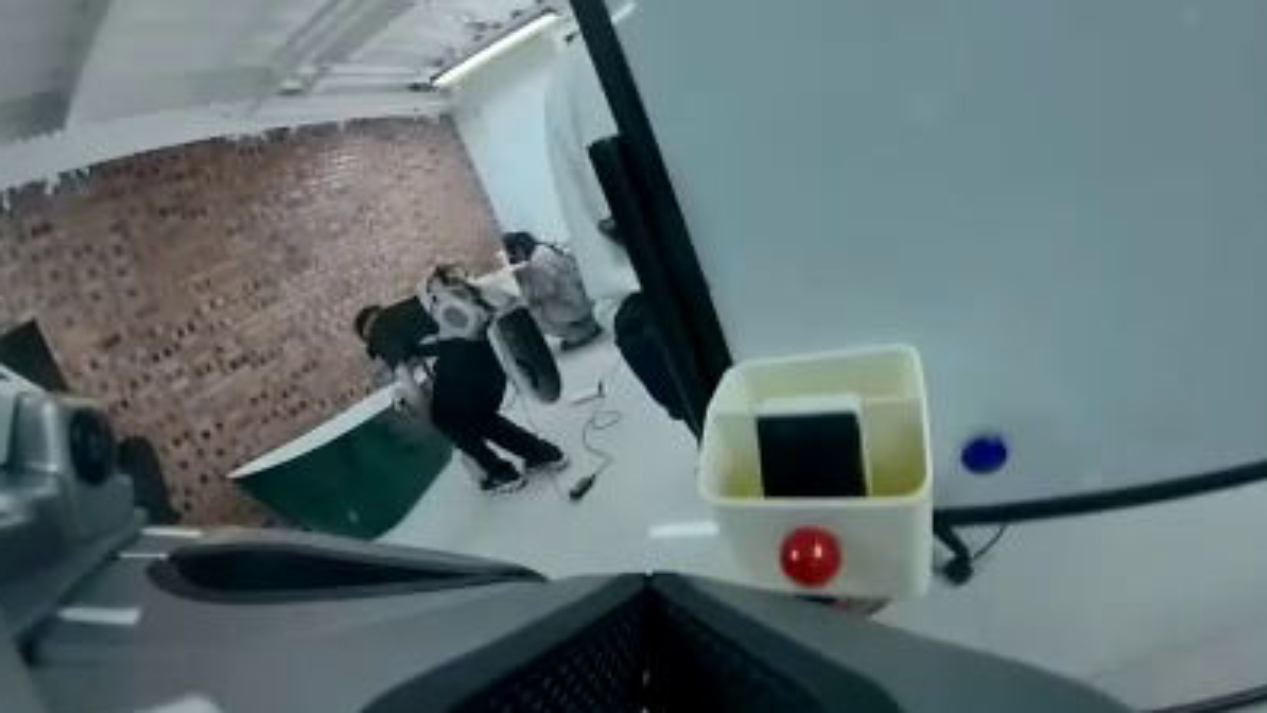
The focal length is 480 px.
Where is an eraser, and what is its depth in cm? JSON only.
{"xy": [813, 450], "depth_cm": 23.0}
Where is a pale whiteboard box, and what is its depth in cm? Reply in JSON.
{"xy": [886, 539], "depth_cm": 20.8}
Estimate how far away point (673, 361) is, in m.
0.34
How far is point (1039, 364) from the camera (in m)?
0.24
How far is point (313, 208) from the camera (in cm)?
274.6
